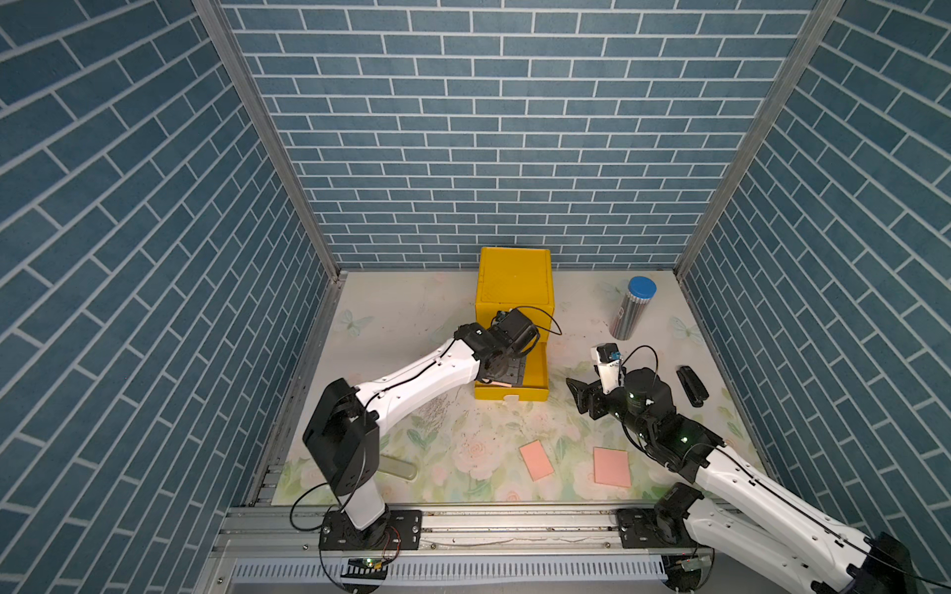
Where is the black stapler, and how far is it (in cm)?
(696, 392), 92.5 cm
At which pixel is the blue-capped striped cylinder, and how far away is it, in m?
(628, 315), 0.982 m
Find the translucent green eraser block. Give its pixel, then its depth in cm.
(406, 470), 80.0 cm
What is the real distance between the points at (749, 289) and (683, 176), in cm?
35.1
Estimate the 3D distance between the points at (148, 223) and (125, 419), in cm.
31.1
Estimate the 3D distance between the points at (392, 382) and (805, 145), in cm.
97.3
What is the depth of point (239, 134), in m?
0.818
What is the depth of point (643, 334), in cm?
107.7
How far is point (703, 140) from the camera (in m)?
0.937
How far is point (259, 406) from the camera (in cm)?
87.9
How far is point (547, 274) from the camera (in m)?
0.922
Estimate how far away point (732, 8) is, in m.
0.725
